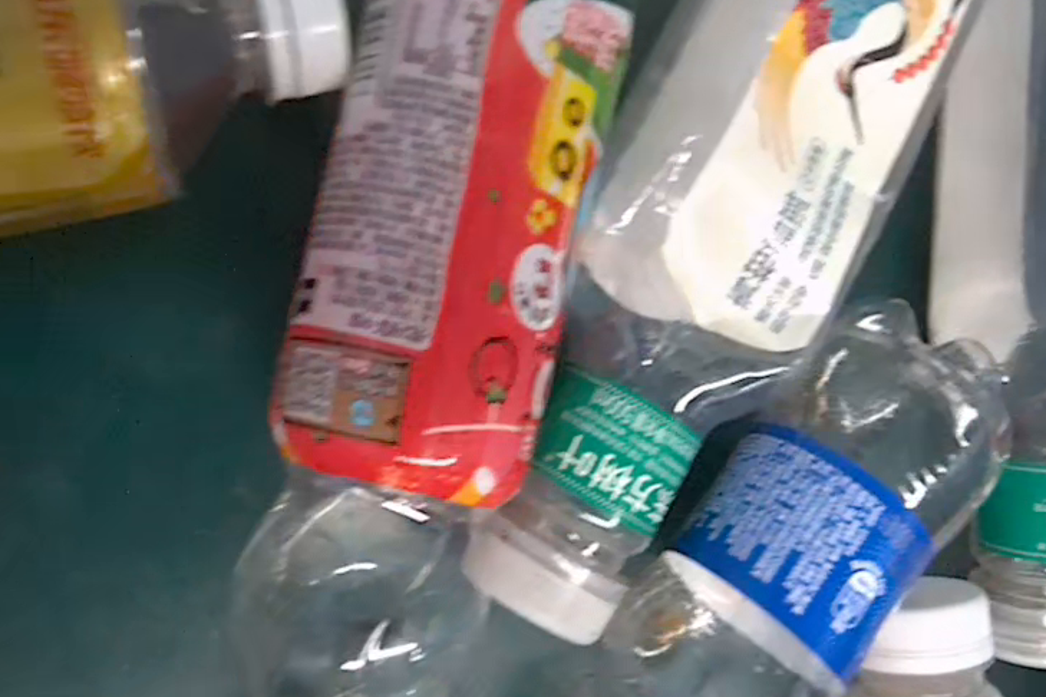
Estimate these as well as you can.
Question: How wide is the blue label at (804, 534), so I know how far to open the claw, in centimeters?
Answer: 5.1

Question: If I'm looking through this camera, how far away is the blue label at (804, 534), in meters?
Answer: 0.232

